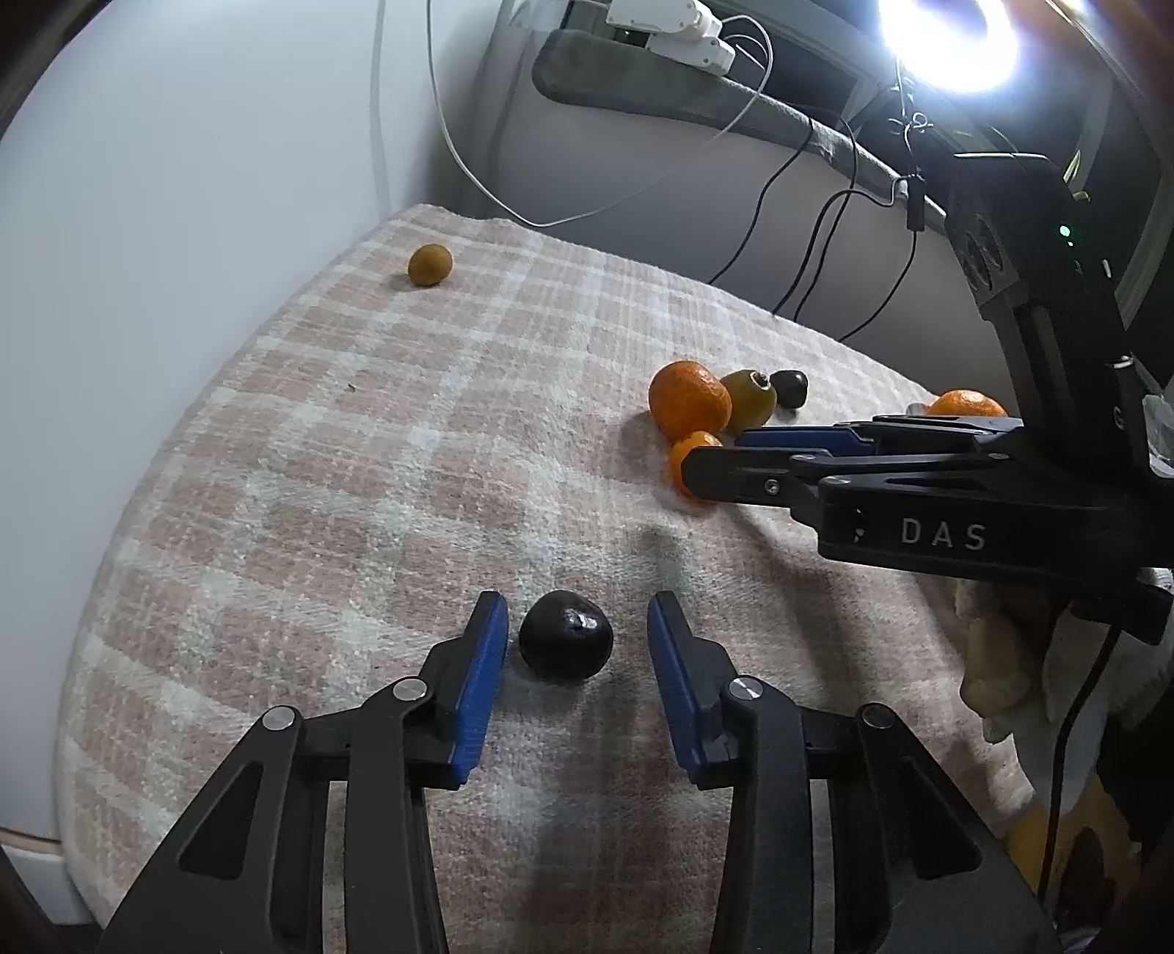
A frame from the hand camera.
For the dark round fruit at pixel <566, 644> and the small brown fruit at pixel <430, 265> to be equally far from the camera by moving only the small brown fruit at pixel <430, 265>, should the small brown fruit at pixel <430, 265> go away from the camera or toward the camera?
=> Toward the camera
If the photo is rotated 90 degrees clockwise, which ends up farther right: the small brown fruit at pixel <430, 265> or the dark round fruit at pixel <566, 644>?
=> The small brown fruit
